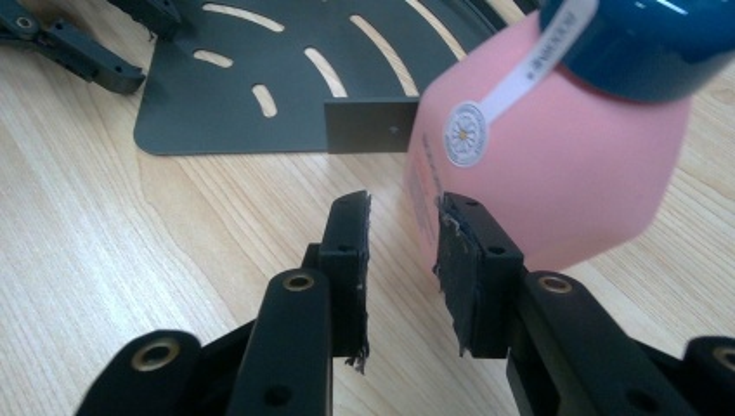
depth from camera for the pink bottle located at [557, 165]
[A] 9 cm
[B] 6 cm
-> [A]
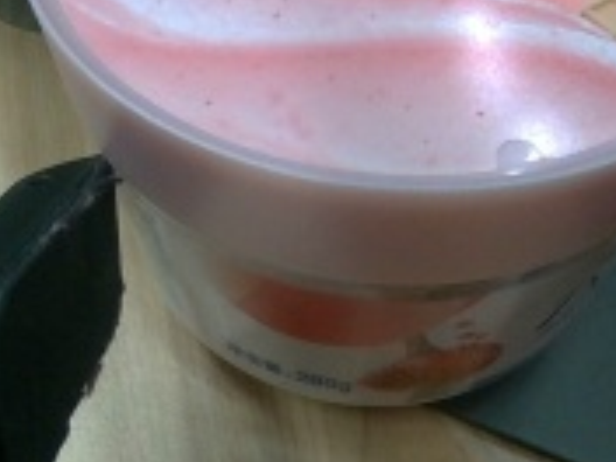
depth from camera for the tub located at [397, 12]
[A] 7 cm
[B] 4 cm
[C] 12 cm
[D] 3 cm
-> [A]
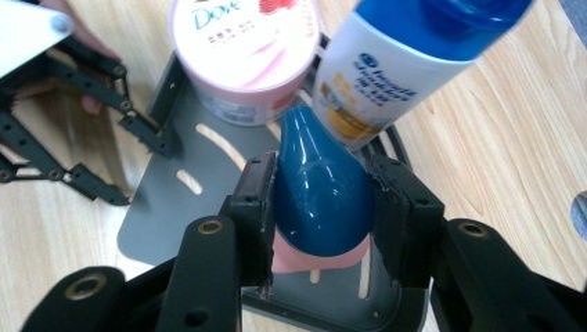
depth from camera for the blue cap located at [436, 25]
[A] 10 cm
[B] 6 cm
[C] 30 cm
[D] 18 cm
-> [A]
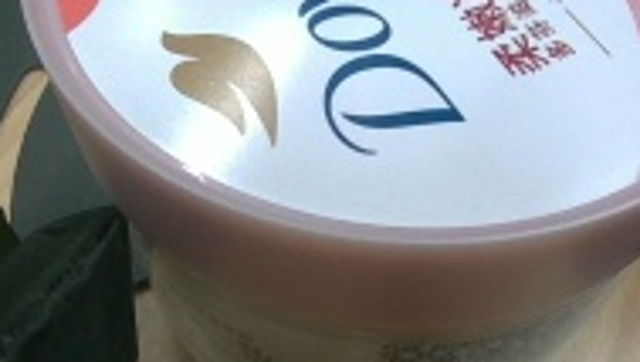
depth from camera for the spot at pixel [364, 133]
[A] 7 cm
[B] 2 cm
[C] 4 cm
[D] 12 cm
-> [A]
